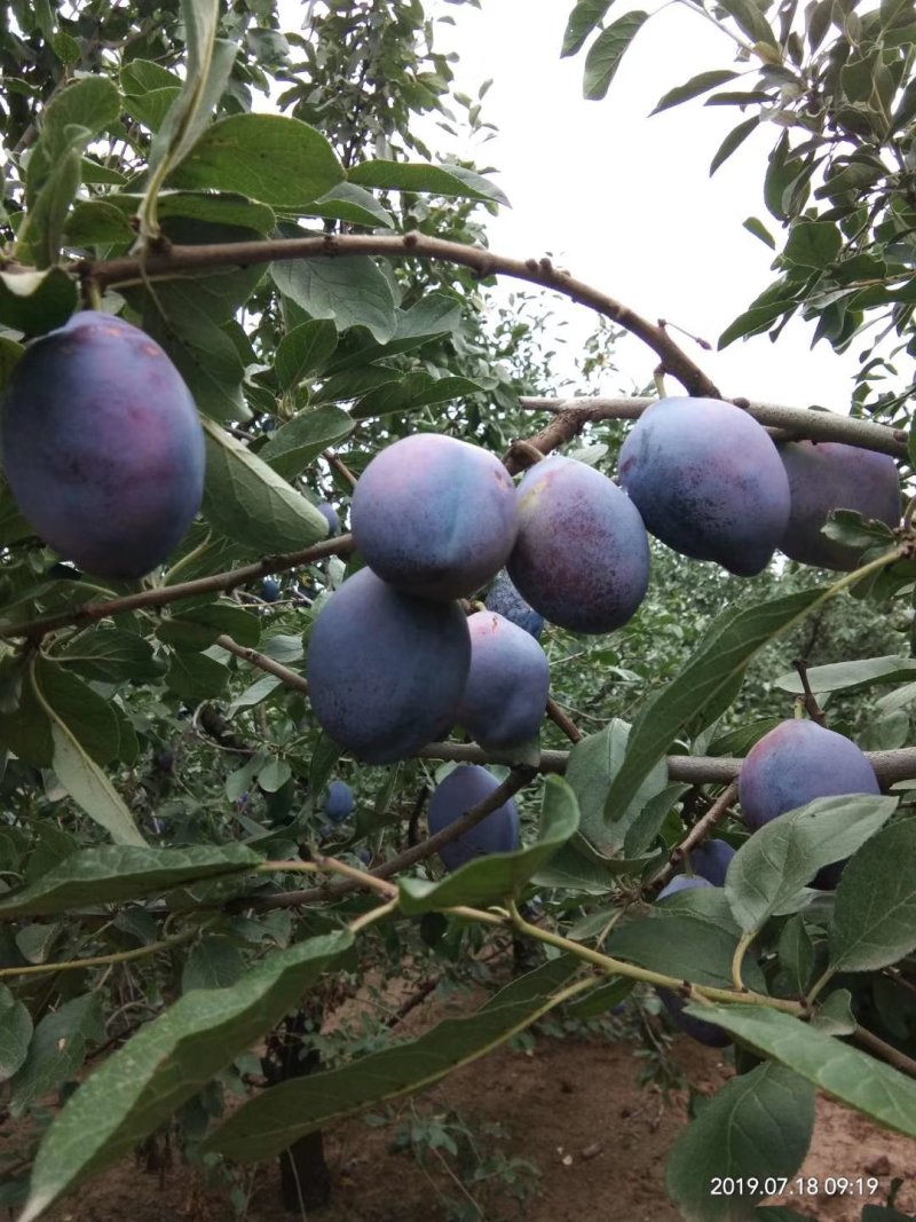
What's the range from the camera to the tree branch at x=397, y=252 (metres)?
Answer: 0.470 m
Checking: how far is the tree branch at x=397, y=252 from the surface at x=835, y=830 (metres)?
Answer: 0.237 m
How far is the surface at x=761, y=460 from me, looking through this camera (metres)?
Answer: 0.539 m
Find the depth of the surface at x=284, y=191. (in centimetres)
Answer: 46.7 cm
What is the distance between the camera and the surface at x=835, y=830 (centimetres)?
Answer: 52.2 cm
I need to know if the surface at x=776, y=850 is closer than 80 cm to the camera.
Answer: Yes
